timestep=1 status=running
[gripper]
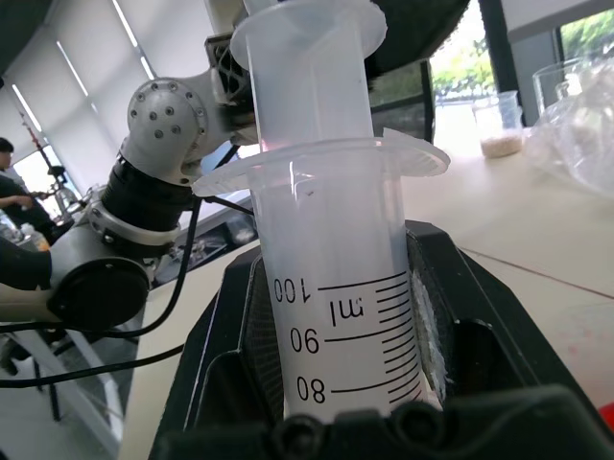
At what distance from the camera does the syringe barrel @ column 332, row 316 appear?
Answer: It's roughly 74 millimeters from the lens.
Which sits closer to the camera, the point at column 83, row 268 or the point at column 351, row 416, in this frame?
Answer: The point at column 351, row 416 is closer.
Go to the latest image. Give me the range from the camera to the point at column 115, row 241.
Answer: Roughly 272 millimeters.
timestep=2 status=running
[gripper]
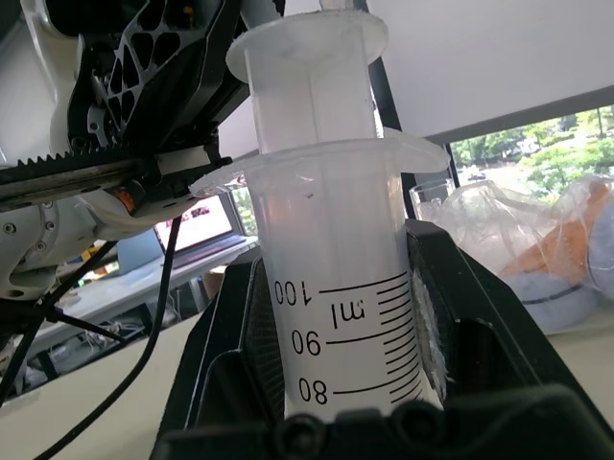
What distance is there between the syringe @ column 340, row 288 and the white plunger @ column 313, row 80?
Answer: ~44 millimeters
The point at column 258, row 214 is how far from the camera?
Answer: Roughly 84 millimeters from the viewpoint.
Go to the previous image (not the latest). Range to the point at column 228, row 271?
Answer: It's roughly 81 millimeters from the lens.
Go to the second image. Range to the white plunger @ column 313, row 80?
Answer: Estimated at 80 millimeters.
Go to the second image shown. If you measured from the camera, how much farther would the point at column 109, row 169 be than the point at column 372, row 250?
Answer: I'd say 26 millimeters.
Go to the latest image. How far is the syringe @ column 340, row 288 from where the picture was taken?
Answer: Approximately 76 millimeters.
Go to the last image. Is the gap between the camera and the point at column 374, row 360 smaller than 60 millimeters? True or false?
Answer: False.
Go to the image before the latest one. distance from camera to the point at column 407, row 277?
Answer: The point at column 407, row 277 sits about 80 millimeters away.
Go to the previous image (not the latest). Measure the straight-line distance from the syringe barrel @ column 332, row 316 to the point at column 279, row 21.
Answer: Approximately 62 millimeters.
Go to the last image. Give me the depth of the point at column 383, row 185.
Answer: Around 79 millimeters.
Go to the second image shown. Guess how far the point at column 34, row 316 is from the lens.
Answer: Its depth is about 218 millimeters.
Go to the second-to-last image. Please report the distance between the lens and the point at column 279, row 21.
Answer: Depth: 79 millimeters.
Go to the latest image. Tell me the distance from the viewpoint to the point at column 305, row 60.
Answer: Approximately 79 millimeters.
